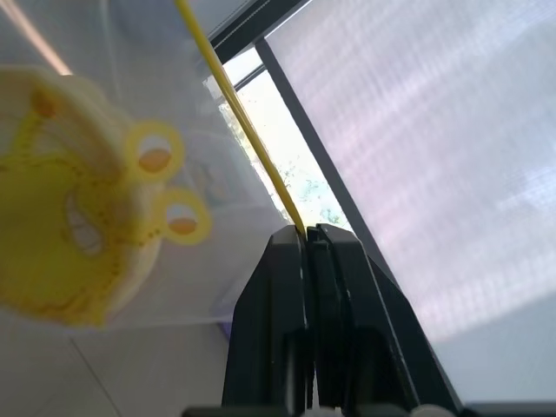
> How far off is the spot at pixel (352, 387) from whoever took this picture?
2.5 in
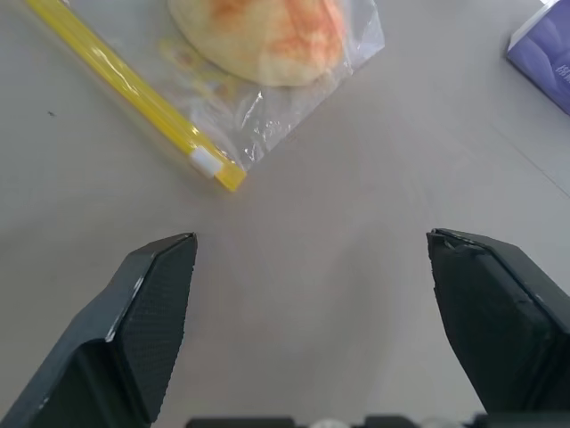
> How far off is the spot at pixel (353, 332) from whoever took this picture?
5.0 in
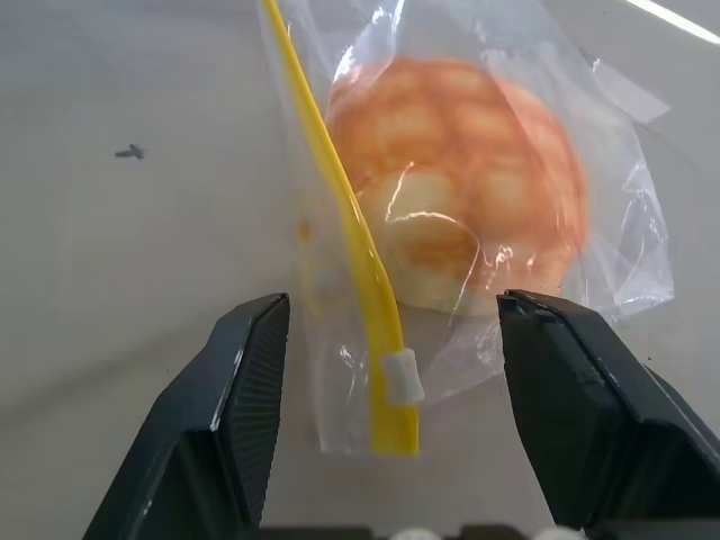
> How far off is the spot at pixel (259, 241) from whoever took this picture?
5.0 in
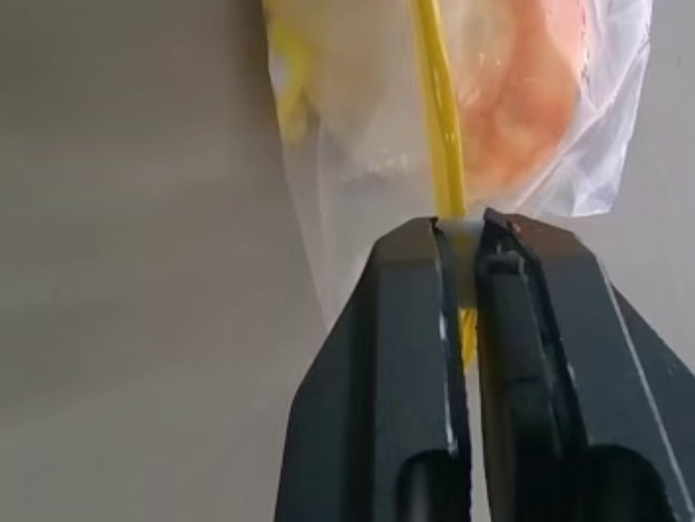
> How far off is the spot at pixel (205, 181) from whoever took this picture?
5.3 in
